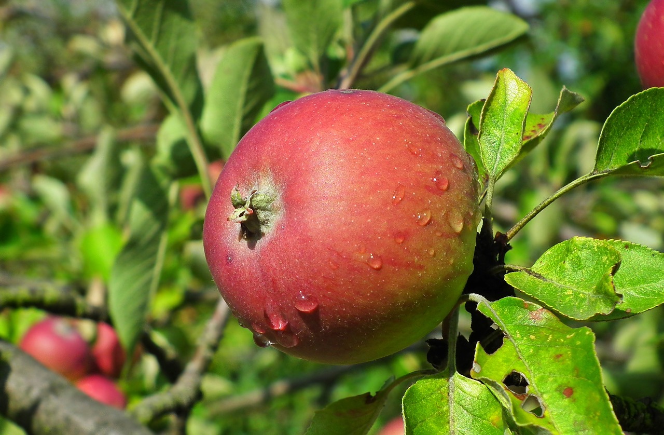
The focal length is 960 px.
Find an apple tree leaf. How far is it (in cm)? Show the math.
Location: (140, 257)
Edge pixels: (128, 352), (156, 171)
Size in the image = √((156 − 128)² + (352 − 171)²) = 183 px
Real size ≈ 7.5 cm
Depth = focal length × real size / size in the image = 960 × 7.5 / 183 = 39.3 cm
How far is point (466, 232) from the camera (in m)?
0.253
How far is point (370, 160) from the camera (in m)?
0.247
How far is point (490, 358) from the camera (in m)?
0.247
